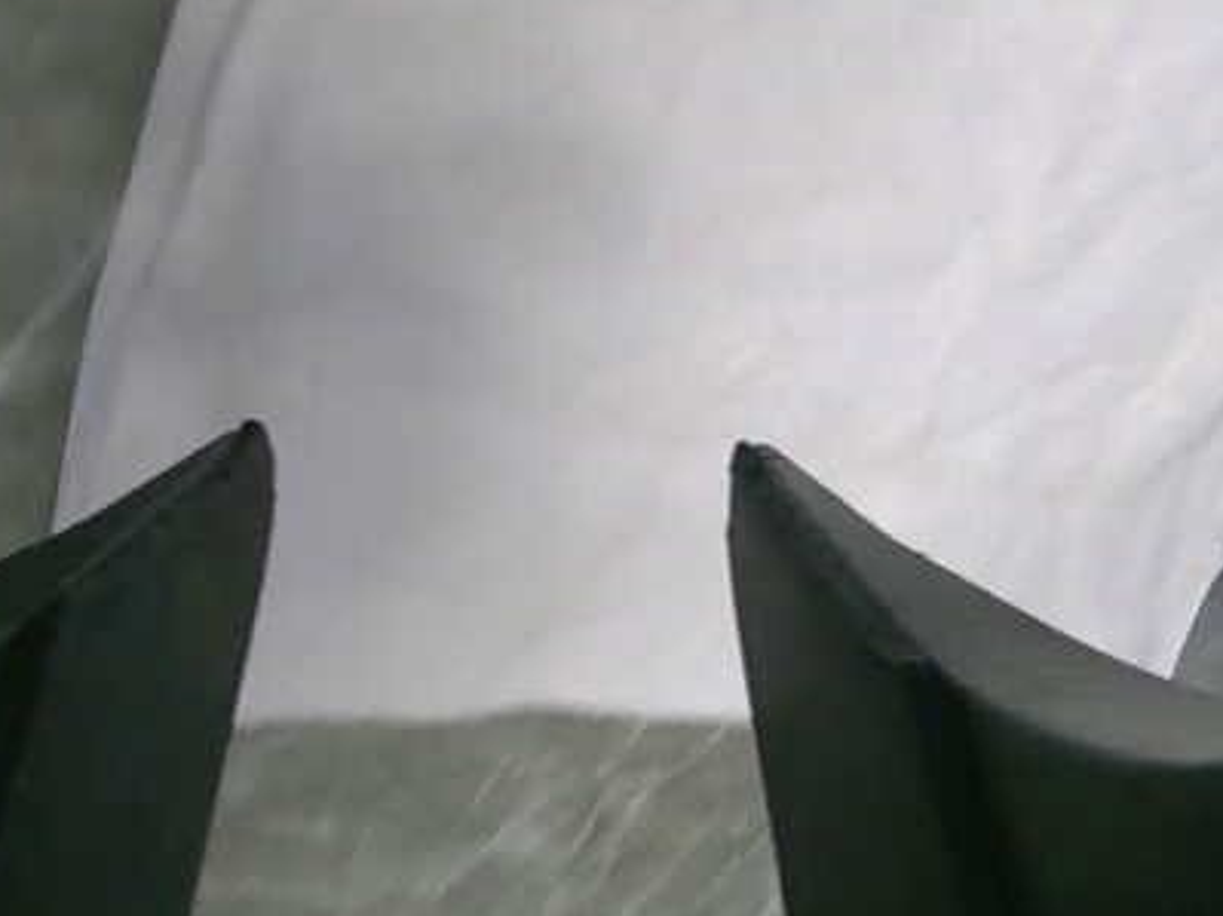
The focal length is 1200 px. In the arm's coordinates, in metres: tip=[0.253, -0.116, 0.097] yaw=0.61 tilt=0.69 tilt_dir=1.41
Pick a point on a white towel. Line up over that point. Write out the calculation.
White towel: at (921, 35)
Spot straight below the gripper: (271, 241)
Offset right in the image ≈ 0.152 m
Offset up in the image ≈ 0.027 m
Image right, in the arm's axes = (cos(yaw), sin(yaw)) = (cos(0.61), sin(0.61)) = (0.820, 0.573)
Image up, in the arm's axes = (-sin(yaw), cos(yaw)) = (-0.573, 0.820)
Move = offset right · image right + offset up · image up = 0.152 · (0.820, 0.573) + 0.027 · (-0.573, 0.820) = (0.109, 0.109) m
Target = tip + move = (0.253, -0.116) + (0.109, 0.109) = (0.362, -0.007) m
Distance to move = √(0.109² + 0.109²) = 0.154 m
Lined up already (within 0.02 m)? 0.154 ≥ 0.02, so no
